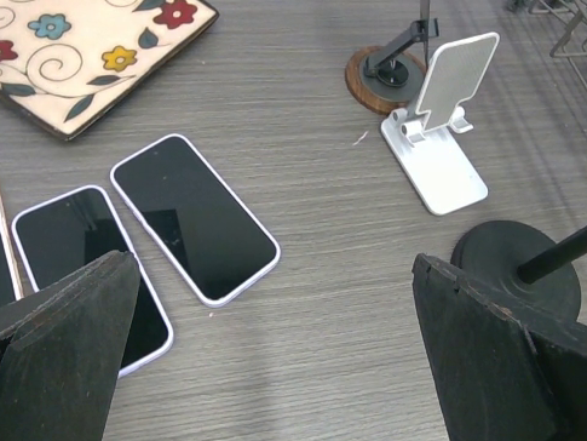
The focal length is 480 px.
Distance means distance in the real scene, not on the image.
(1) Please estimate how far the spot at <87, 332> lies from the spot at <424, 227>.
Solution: 35.6 cm
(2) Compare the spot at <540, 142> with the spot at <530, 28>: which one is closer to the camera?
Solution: The spot at <540, 142>
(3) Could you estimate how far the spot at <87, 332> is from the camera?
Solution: 11.1 cm
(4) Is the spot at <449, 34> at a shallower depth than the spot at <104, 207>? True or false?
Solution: False
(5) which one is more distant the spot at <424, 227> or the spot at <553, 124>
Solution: The spot at <553, 124>
